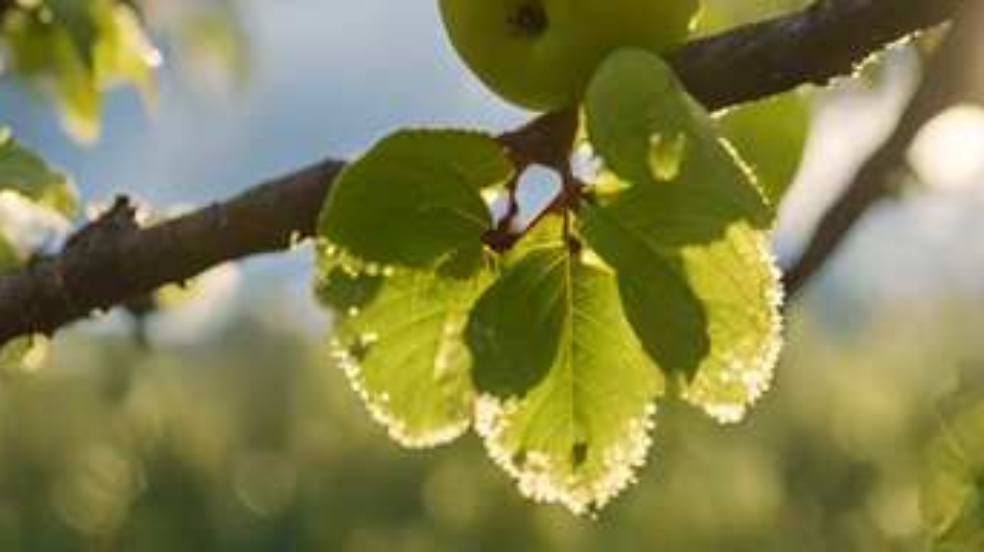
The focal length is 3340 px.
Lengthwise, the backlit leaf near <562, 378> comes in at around 6.4 cm.
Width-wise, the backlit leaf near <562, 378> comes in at 4.0 cm.
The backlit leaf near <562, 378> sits 77.4 cm from the camera.
